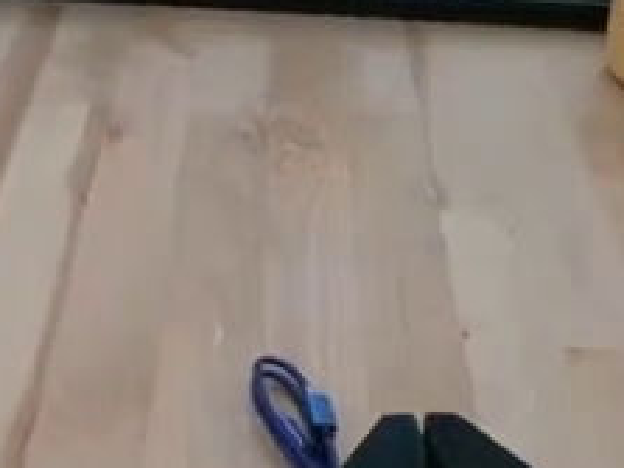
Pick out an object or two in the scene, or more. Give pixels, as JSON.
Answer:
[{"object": "purple-blue USB-C cable", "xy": [300, 416]}]

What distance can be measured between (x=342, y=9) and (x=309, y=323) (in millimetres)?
293

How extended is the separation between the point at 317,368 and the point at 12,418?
127 mm

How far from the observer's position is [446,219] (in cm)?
47.1

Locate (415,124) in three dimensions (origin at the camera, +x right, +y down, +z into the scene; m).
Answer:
(0.062, -0.064, 0.536)

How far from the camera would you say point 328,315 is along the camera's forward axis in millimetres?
414

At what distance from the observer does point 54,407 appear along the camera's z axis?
364 millimetres

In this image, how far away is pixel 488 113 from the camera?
0.552m

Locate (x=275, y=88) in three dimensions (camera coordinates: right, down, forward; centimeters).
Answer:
(-2.1, -8.8, 55.4)

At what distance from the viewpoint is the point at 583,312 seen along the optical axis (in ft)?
1.401

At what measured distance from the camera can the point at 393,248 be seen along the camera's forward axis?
452 mm

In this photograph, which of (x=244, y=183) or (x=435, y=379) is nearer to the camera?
(x=435, y=379)

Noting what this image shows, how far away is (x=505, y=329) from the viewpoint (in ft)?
1.358

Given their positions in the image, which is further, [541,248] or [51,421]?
[541,248]

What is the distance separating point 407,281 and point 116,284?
137 millimetres

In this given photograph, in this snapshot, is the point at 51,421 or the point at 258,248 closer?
the point at 51,421

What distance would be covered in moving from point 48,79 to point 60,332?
206mm

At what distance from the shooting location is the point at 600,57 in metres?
0.613
